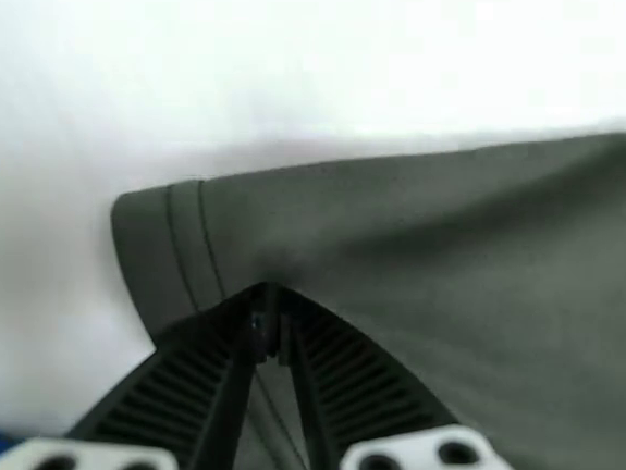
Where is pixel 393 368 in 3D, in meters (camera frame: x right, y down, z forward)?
(0.016, 0.026, 0.098)

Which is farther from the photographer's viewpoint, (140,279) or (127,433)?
(140,279)

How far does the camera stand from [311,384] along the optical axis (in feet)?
0.314

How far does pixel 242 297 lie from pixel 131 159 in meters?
0.042

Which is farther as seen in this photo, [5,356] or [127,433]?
[5,356]

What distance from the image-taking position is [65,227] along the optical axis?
106 millimetres

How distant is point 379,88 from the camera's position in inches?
3.93

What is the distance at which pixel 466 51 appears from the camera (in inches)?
3.86

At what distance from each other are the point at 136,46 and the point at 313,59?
0.110 feet

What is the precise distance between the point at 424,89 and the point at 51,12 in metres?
0.072

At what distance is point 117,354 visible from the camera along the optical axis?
0.122 metres

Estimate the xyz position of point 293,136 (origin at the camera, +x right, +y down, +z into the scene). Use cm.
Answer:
(-0.4, -2.1, 10.3)

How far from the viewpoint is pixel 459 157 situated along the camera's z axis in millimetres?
110

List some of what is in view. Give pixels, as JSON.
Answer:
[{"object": "dark grey shirt", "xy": [410, 262]}]

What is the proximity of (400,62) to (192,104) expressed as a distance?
0.042 m

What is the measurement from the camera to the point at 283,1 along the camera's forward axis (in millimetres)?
91

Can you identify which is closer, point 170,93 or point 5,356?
point 170,93

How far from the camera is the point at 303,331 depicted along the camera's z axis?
0.112m
